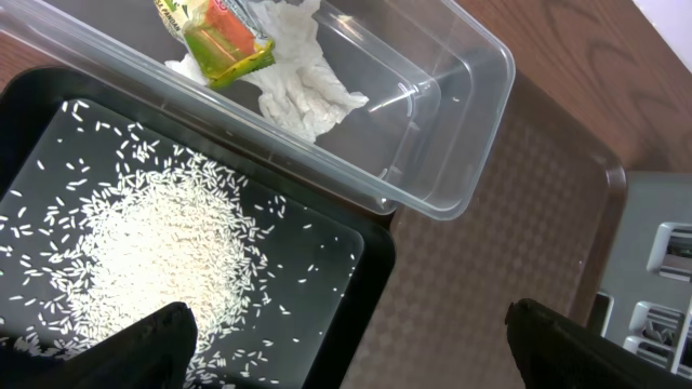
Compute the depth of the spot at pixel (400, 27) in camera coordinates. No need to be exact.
29 cm

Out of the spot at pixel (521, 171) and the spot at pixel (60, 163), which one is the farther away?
The spot at pixel (521, 171)

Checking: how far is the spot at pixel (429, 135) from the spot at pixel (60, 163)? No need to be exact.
29 cm

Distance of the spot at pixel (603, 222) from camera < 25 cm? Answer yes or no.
No

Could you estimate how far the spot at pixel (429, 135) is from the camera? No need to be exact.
33 cm

